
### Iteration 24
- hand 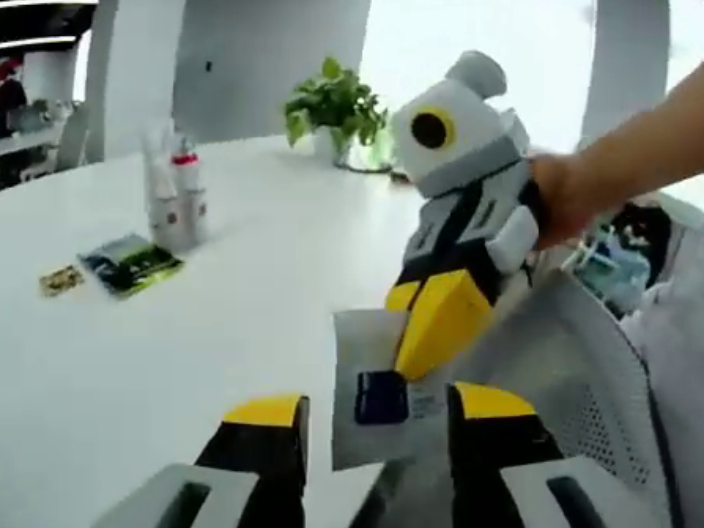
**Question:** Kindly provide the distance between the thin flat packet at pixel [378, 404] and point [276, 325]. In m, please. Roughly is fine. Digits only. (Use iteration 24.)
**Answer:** 0.24


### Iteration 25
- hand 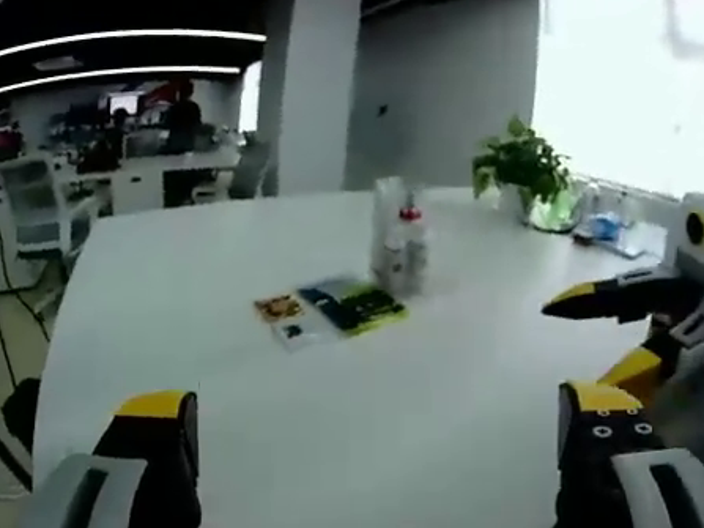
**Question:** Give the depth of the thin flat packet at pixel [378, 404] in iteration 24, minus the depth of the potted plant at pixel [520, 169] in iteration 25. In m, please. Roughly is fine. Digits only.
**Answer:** -0.94

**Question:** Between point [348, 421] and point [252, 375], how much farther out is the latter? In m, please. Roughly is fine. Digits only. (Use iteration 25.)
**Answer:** 0.05

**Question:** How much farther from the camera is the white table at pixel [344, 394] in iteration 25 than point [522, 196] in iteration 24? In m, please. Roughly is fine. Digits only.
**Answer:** 0.18

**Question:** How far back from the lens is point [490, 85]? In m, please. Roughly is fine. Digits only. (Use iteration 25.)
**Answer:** 2.41

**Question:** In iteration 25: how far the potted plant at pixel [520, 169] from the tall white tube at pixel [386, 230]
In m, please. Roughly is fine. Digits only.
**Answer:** 0.83

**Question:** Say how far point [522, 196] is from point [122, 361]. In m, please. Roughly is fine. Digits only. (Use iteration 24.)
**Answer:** 0.34

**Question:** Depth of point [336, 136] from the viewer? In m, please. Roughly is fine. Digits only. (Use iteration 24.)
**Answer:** 1.07

